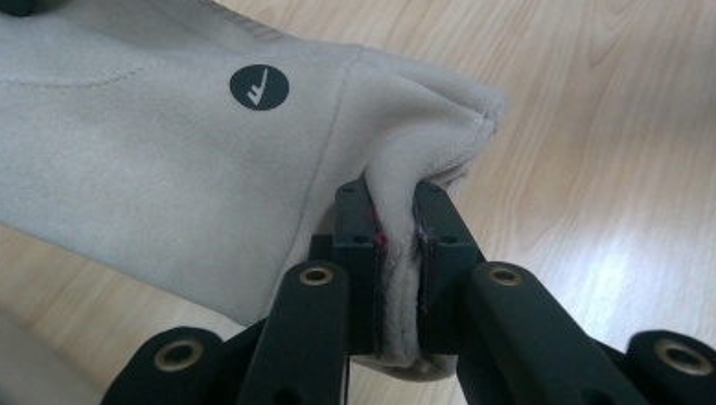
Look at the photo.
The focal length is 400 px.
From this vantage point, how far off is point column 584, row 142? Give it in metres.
approx. 0.225 metres
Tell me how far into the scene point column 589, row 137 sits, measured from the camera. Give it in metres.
approx. 0.226 metres
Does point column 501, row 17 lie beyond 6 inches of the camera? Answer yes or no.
yes
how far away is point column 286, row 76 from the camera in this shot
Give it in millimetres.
approx. 132 millimetres
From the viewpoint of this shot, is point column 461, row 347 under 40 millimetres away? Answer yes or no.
no
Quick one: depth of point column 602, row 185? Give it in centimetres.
approx. 21.4 centimetres
